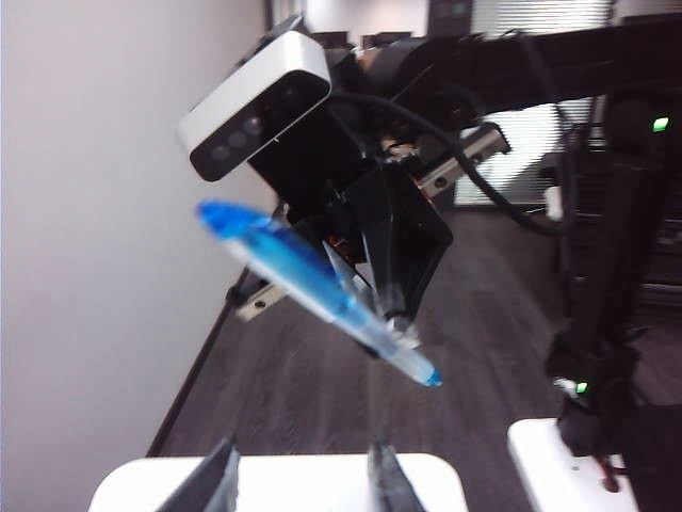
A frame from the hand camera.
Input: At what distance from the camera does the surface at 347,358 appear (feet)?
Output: 6.7
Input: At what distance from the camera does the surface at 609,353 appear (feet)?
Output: 1.6
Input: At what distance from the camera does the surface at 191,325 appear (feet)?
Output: 6.0
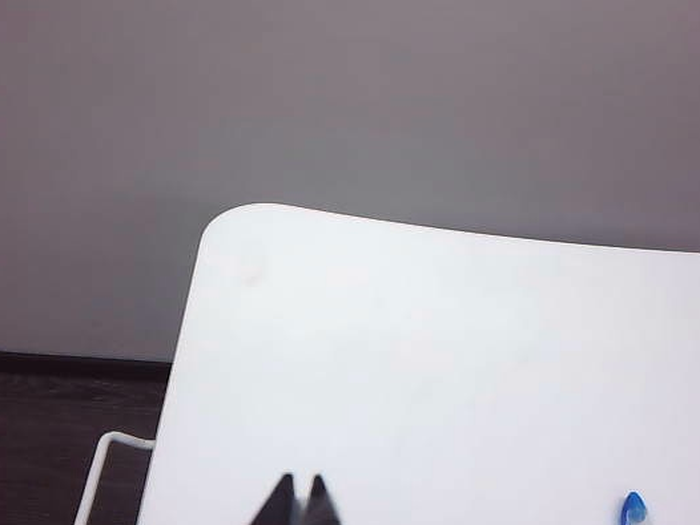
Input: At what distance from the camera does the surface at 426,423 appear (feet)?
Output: 1.1
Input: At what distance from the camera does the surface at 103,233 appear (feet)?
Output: 3.0
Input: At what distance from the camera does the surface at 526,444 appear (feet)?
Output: 1.1
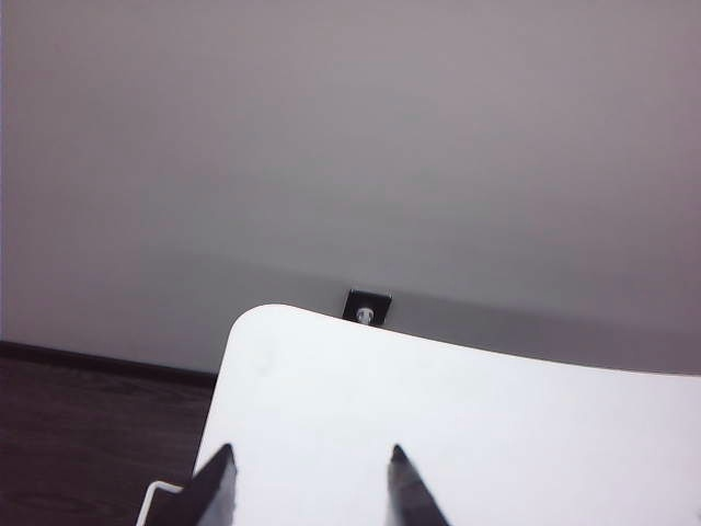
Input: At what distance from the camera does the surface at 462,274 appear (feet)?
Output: 3.1
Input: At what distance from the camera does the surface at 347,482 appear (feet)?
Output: 1.3
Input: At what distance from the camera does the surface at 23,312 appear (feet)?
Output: 3.5
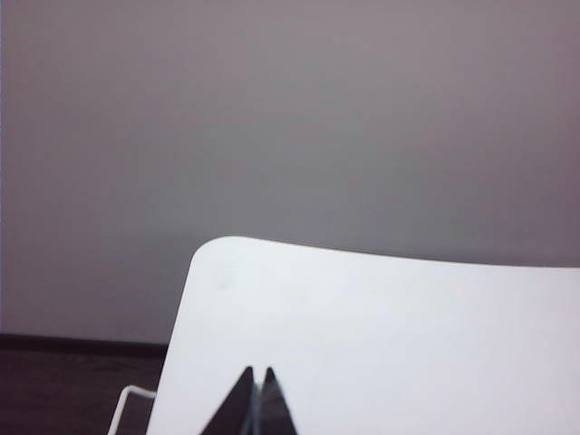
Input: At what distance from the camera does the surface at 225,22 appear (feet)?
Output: 2.2
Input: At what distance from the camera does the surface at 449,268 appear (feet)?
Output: 1.6
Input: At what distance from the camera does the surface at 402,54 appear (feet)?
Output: 2.3
